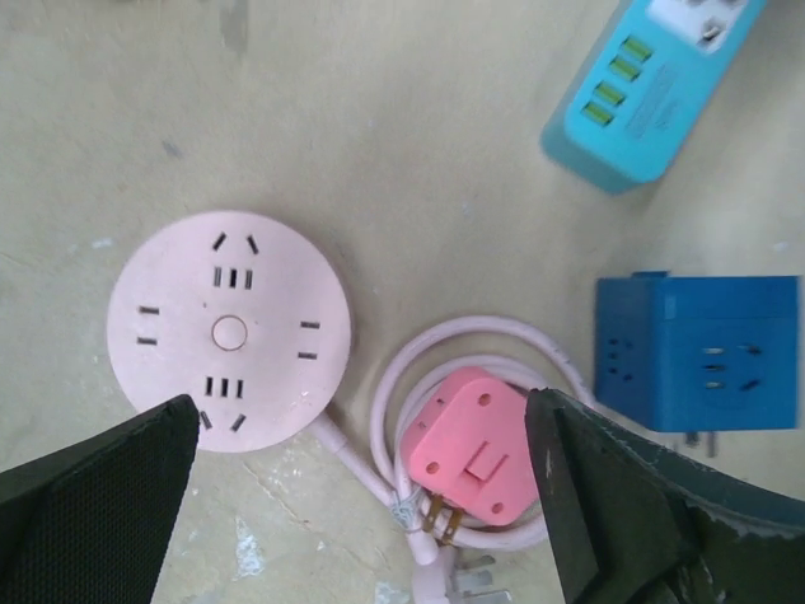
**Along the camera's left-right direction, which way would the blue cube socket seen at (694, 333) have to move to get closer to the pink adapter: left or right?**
left

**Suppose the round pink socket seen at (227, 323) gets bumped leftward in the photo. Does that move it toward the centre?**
no

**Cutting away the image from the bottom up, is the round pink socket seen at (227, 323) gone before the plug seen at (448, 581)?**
no

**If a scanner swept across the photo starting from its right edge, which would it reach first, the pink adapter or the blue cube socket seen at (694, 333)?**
the blue cube socket

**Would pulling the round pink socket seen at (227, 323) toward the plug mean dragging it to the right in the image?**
yes

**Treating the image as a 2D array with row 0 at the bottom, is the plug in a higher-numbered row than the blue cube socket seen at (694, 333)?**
no

